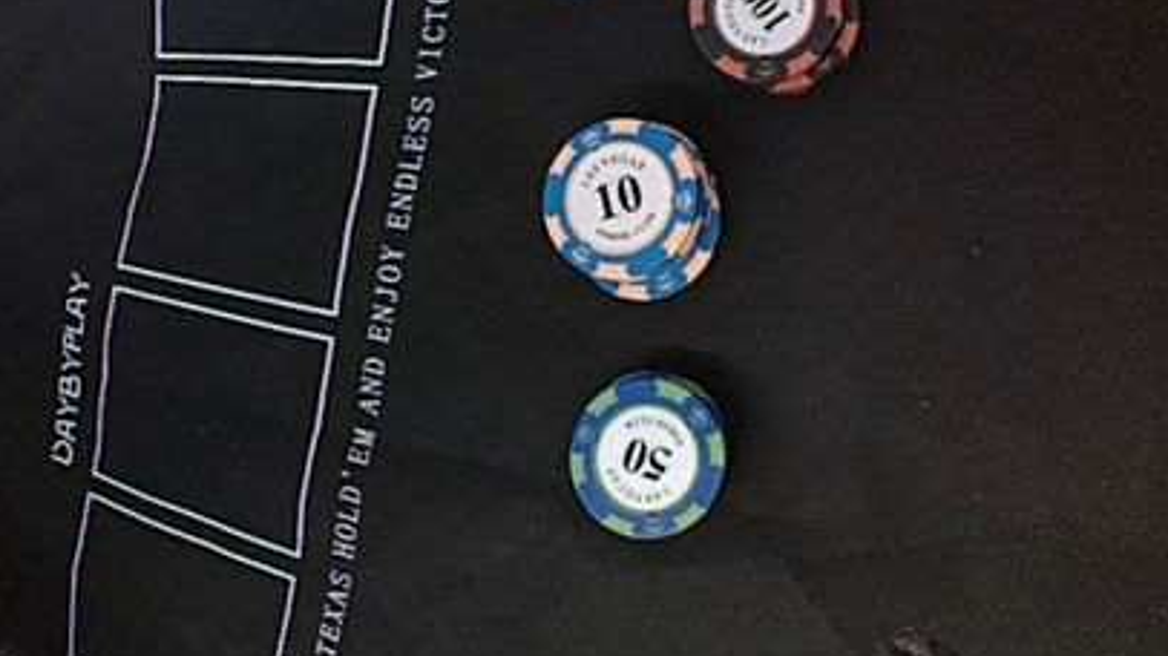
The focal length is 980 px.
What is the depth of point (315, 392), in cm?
29.2
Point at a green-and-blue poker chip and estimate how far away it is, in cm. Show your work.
Position in the image: (648, 456)
Edges: (647, 372), (647, 539)
Size in the image = 539 - 372 = 167 px
Physical size: about 4.1 cm
Distance from the camera = focal length * physical size / size in the image = 980 * 4.1 / 167 = 24.1 cm
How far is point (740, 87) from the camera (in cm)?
24.5
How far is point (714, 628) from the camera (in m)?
0.23
